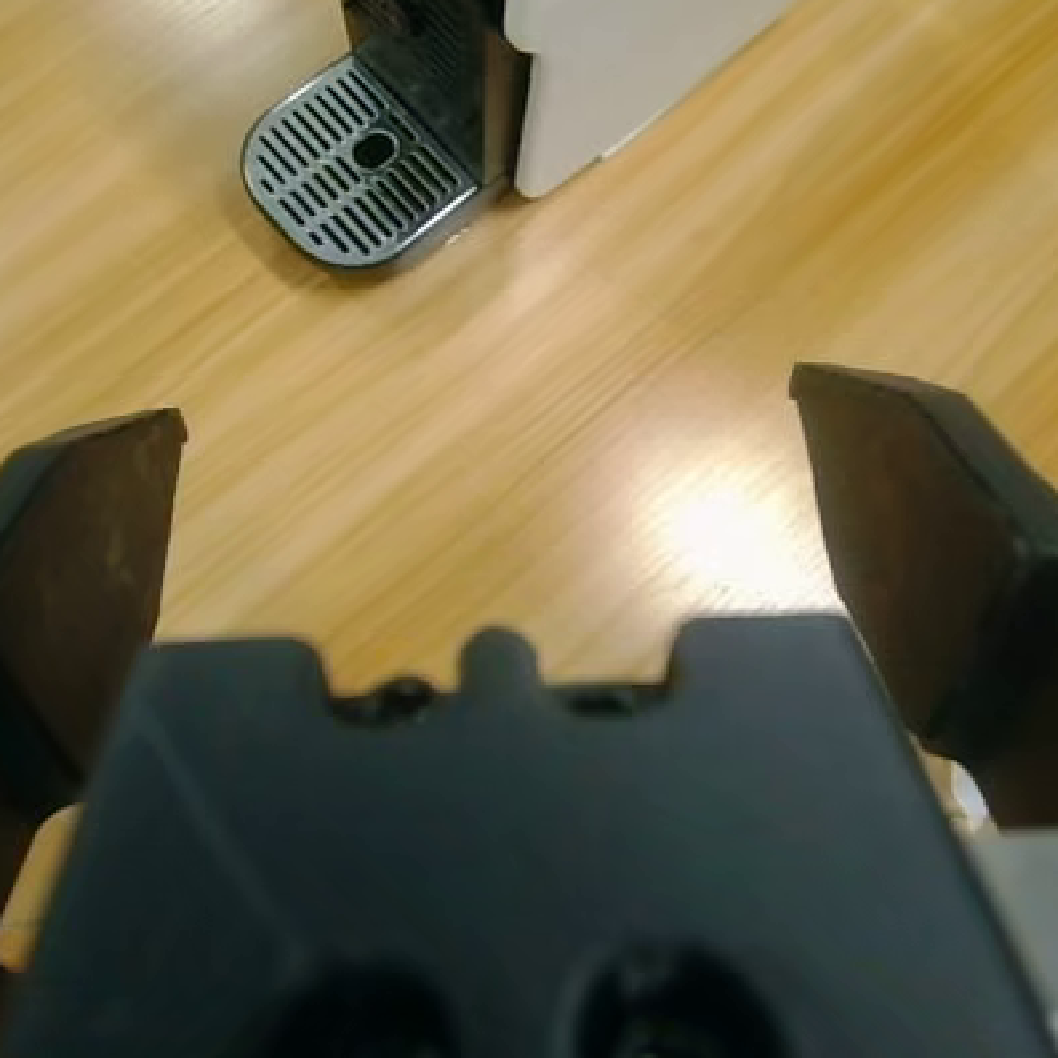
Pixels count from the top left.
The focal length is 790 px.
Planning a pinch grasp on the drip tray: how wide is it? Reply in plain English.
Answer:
Somewhere near 0.083 meters.
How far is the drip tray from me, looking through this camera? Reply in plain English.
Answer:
Approximately 0.324 meters.
